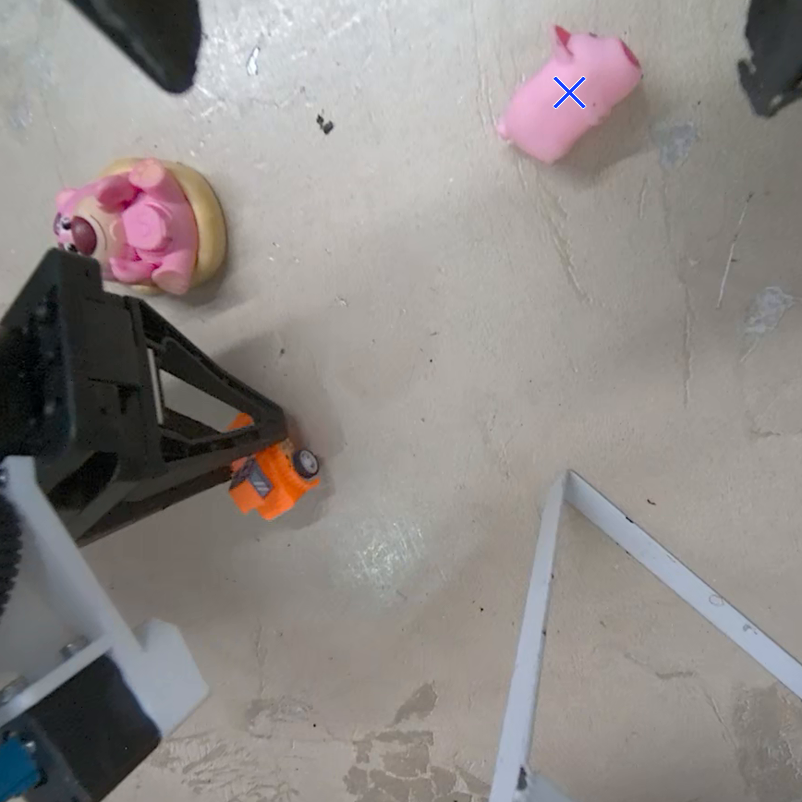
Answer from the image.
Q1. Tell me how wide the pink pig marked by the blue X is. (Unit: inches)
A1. 1.1

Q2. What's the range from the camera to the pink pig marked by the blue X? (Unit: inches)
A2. 8.1

